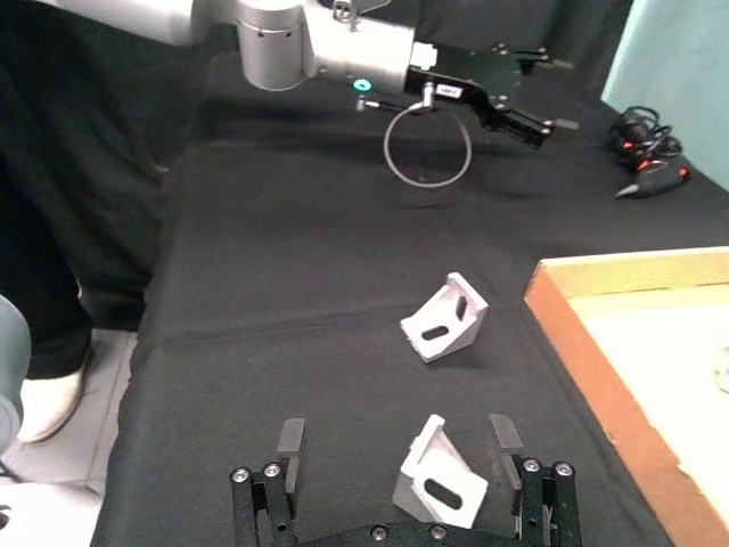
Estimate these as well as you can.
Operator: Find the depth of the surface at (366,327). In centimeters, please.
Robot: 31.3 centimeters
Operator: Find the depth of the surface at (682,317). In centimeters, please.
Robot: 34.7 centimeters
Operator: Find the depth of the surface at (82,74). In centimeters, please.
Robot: 87.6 centimeters
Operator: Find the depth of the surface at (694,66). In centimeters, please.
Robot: 83.4 centimeters
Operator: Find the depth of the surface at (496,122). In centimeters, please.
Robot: 37.3 centimeters
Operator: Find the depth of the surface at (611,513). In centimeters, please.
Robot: 23.4 centimeters
